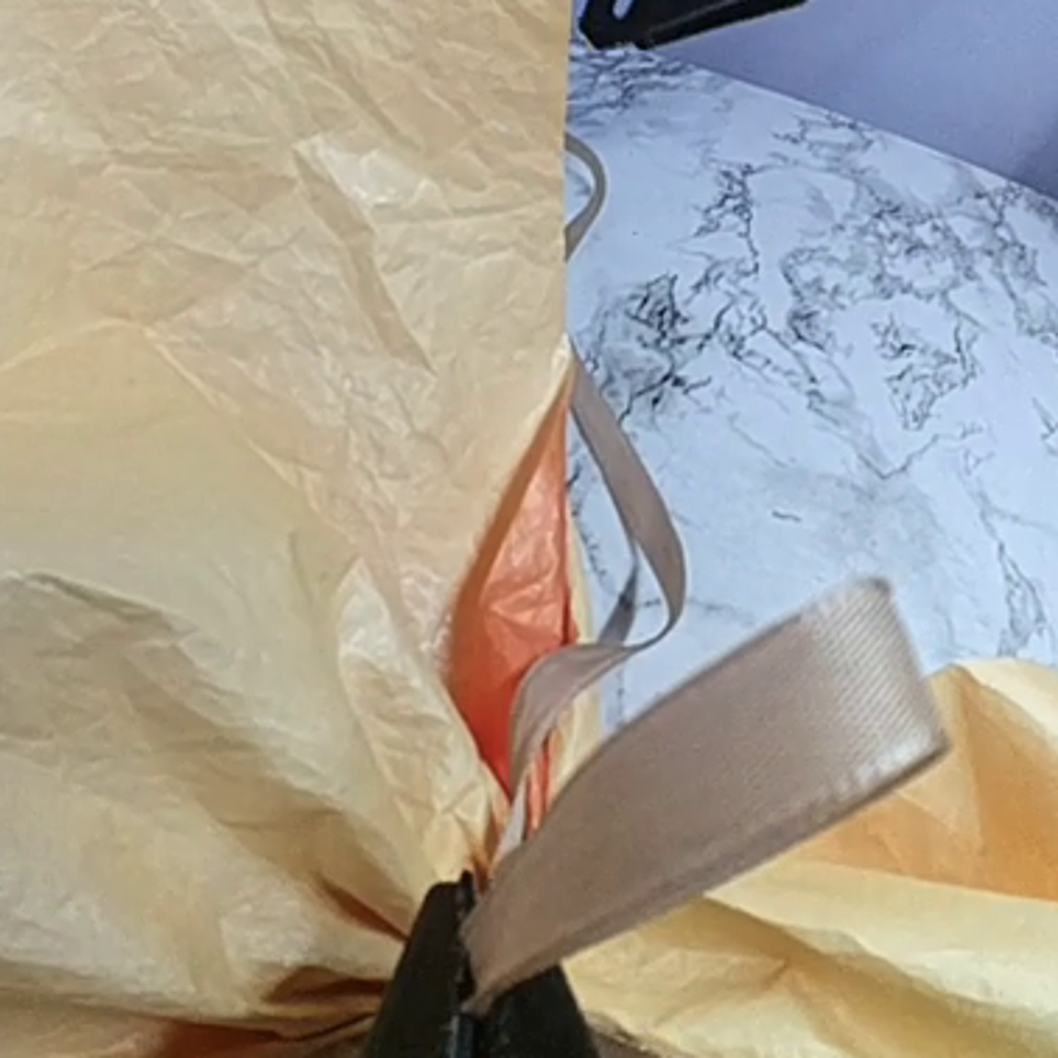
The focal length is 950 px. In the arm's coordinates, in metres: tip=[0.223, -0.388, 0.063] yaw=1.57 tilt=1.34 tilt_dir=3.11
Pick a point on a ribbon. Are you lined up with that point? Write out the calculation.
Ribbon: pixel (734, 787)
Spot straight below the gripper: (428, 1040)
Gap right in the picture ≈ 0.009 m
Gap up in the picture ≈ -0.010 m (measured parallel to the ground, though from here the point appears above the landing spot)
Picture right, in the arm's axes = (cos(yaw), sin(yaw)) = (cos(1.57), sin(1.57)) = (0.001, 1.000)
Picture up, in the arm's axes = (-sin(yaw), cos(yaw)) = (-1.000, 0.001)
Move = gap right × picture right + gap up × picture up = 0.009 × (0.001, 1.000) + (-0.010) × (-1.000, 0.001) = (0.010, 0.009) m
Target = tip + move = (0.223, -0.388) + (0.010, 0.009) = (0.233, -0.379) m
Distance to move = √(0.010² + 0.009²) = 0.013 m
Lined up (within 0.02 m)? 0.013 < 0.02, so yes
